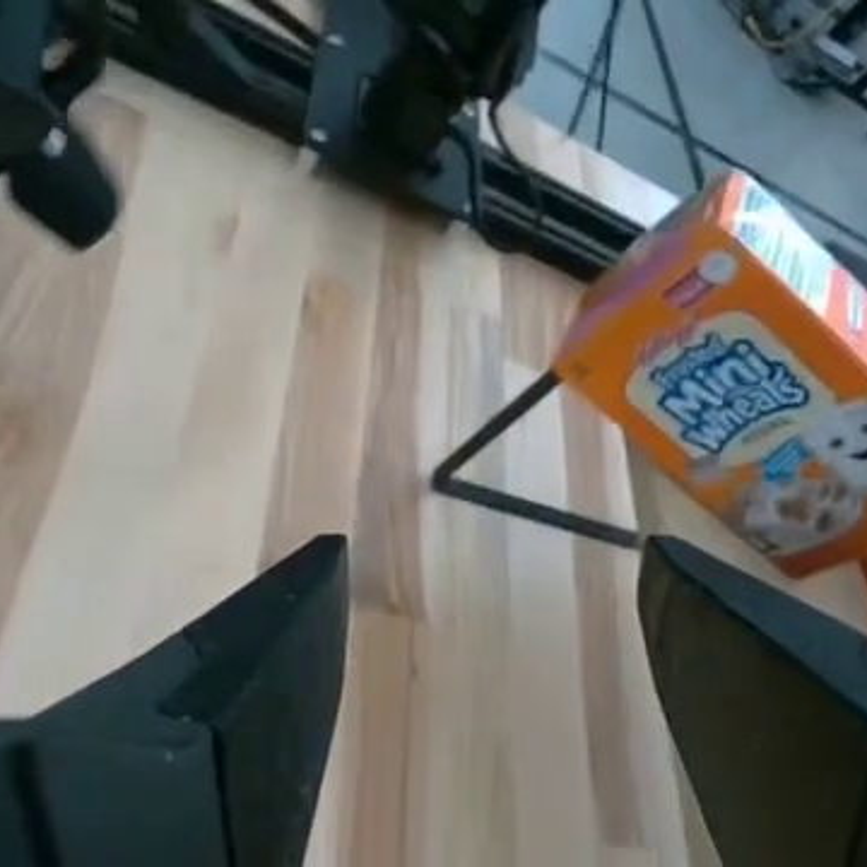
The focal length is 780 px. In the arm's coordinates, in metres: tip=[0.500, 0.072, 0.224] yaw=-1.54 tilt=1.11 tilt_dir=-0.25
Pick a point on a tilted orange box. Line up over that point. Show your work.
Tilted orange box: at (776, 384)
Going straight down, the gripper lands at: (134, 856)
Offset right in the image ≈ 0.119 m
Offset up in the image ≈ 0.105 m
Image right, in the arm's axes = (cos(yaw), sin(yaw)) = (cos(-1.54), sin(-1.54)) = (0.031, -1.000)
Image up, in the arm's axes = (-sin(yaw), cos(yaw)) = (1.000, 0.031)
Move = offset right × image right + offset up × image up = 0.119 × (0.031, -1.000) + 0.105 × (1.000, 0.031) = (0.109, -0.116) m
New position = tip + move = (0.500, 0.072) + (0.109, -0.116) = (0.609, -0.044) m
Distance to move = √(0.109² + (-0.116)²) = 0.159 m
Lined up before the move (within 0.02 m)? 0.159 ≥ 0.02, so no
